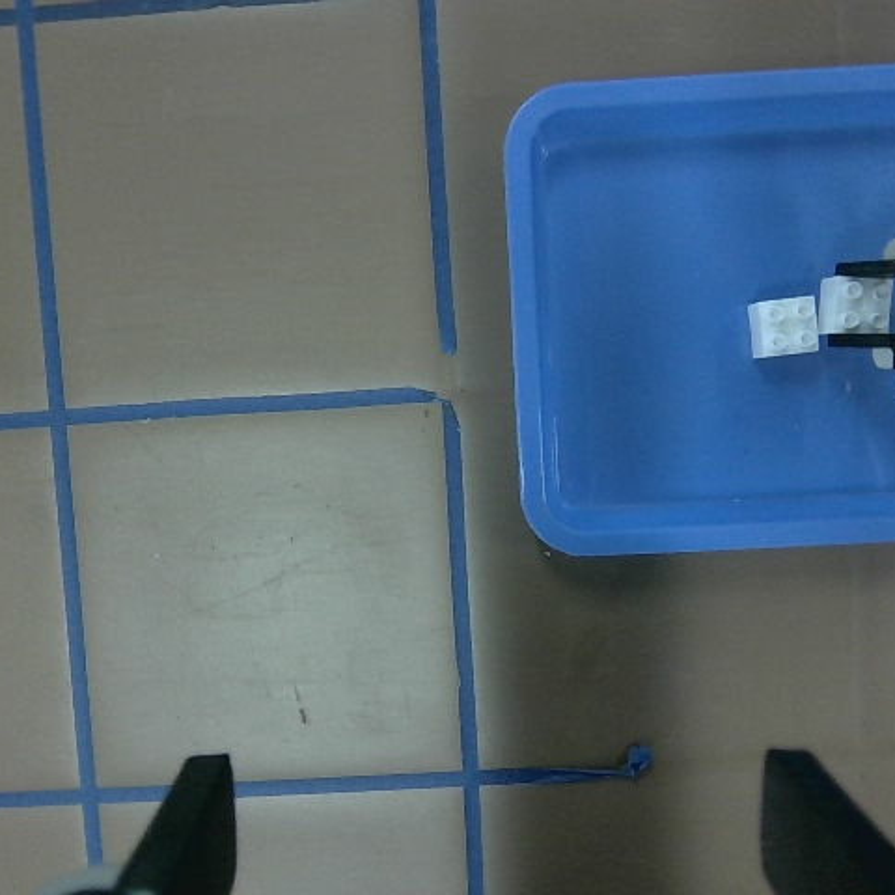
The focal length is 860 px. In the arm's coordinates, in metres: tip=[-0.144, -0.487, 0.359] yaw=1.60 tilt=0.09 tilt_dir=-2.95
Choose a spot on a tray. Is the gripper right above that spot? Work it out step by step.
Tray: pixel (675, 468)
Spot straight below the gripper: (471, 532)
Gap right in the picture ≈ 0.124 m
Gap up in the picture ≈ 0.036 m
Picture right, in the arm's axes = (cos(yaw), sin(yaw)) = (cos(1.60), sin(1.60)) = (-0.029, 1.000)
Picture up, in the arm's axes = (-sin(yaw), cos(yaw)) = (-1.000, -0.029)
Move = gap right × picture right + gap up × picture up = 0.124 × (-0.029, 1.000) + 0.036 × (-1.000, -0.029) = (-0.040, 0.123) m
New position = tip + move = (-0.144, -0.487) + (-0.040, 0.123) = (-0.184, -0.364) m
Length of the move = √((-0.040)² + 0.123²) = 0.129 m
Lined up (within 0.02 m)? 0.129 ≥ 0.02, so no
